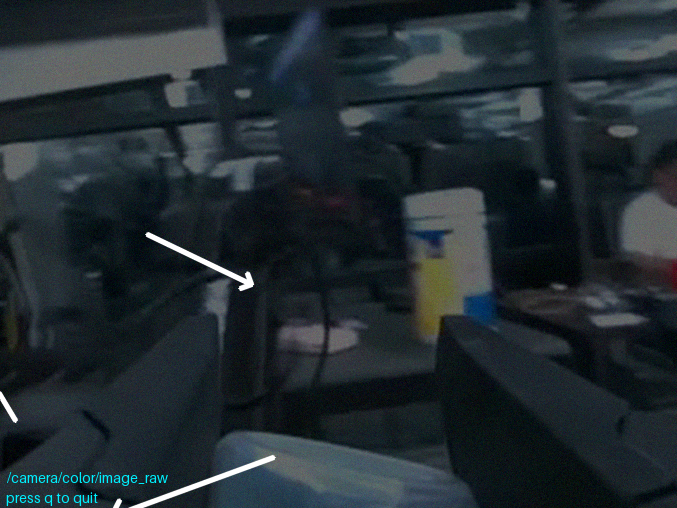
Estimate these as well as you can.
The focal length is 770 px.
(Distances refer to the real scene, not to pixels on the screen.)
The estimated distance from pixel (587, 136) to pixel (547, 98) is 0.27 m.
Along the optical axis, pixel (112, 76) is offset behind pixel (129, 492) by 3.24 m.
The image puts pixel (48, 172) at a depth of 3.36 m.
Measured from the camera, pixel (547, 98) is 3.75 m away.
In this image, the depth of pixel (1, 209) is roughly 3.30 m.
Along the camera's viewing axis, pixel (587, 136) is 3.77 m out.
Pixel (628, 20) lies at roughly 3.80 m from the camera.
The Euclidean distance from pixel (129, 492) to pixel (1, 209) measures 3.58 m.
